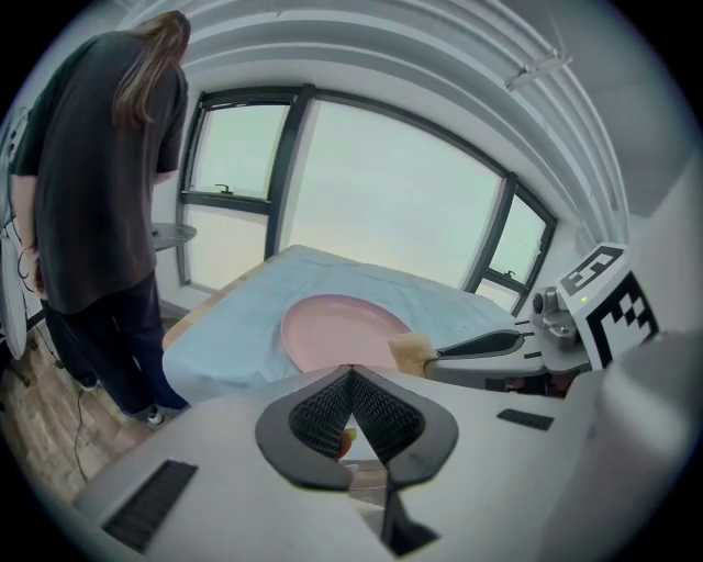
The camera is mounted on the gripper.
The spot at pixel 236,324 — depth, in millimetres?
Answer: 248 mm.
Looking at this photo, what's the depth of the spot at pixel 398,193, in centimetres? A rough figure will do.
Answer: 104 cm.
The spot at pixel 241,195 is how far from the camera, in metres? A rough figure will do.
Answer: 0.98 m.
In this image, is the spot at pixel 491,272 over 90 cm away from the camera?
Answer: Yes.
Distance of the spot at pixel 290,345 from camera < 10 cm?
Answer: No.
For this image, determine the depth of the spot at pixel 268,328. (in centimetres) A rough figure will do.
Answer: 27 cm.
